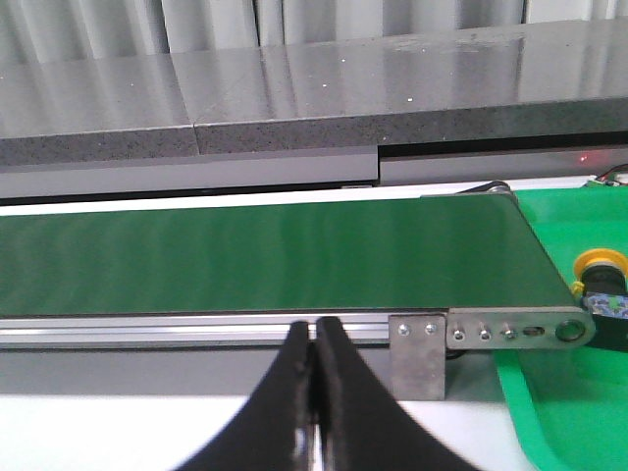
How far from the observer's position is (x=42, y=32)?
45.24 inches

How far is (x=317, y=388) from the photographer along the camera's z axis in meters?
0.09

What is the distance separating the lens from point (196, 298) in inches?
12.59

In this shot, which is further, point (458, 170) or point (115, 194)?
point (115, 194)

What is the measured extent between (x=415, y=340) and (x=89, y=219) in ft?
1.02

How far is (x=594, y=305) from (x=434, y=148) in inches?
11.97

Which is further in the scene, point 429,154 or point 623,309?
point 429,154

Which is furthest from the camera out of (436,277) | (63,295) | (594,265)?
(594,265)

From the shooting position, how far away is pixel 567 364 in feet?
1.08

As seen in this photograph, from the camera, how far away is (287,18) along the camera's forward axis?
107.9 centimetres

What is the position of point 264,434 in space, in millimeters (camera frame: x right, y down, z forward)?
(-7, 30, 70)

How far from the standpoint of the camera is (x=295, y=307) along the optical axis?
0.30 metres

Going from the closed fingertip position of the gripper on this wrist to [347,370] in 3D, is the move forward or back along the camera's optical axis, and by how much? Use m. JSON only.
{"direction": "back", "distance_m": 0.029}

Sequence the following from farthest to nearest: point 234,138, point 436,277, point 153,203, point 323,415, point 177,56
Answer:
point 177,56, point 153,203, point 234,138, point 436,277, point 323,415

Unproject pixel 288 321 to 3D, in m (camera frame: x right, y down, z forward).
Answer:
(-0.014, 0.061, 0.301)

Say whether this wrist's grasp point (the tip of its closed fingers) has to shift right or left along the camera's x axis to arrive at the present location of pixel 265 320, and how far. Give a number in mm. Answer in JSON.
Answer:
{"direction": "left", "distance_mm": 32}

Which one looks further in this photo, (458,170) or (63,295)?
(458,170)

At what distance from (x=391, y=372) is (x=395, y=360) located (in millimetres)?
12

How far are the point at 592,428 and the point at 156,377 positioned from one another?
0.29m

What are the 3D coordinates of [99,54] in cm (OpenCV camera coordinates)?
(-50.3, -40.4, 116.0)

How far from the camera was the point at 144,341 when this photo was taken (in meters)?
0.32

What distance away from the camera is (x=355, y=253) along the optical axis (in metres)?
0.35

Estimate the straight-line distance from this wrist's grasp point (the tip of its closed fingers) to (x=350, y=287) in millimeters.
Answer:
201

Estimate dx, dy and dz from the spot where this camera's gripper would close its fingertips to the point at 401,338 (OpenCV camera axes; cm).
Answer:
(5.2, 3.7, 17.9)

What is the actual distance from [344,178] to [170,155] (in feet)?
0.72

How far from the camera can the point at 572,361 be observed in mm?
331

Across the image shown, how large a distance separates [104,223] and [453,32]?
0.84m
